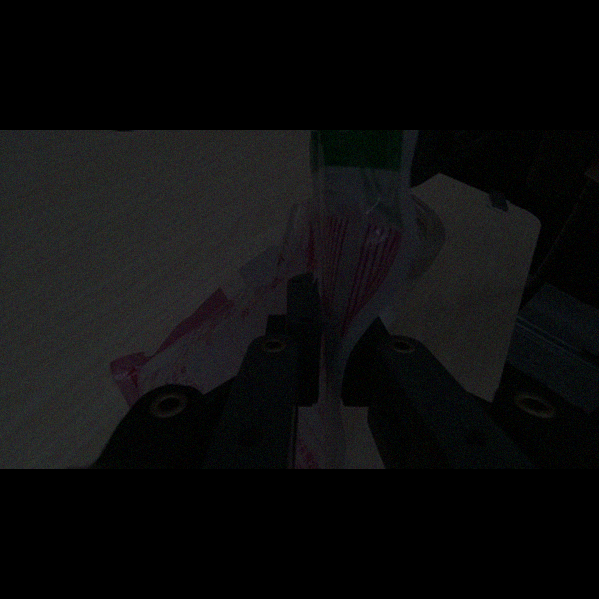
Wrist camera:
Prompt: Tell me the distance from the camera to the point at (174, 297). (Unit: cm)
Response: 23.7

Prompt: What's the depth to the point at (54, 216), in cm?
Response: 27.4

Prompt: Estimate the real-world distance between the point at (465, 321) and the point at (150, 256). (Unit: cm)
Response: 27.7

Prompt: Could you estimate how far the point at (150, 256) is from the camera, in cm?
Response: 26.0

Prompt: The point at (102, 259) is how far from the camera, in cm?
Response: 25.0

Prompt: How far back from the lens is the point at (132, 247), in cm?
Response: 26.4

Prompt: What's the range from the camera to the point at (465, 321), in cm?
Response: 26.6

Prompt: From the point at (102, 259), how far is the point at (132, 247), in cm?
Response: 2.5

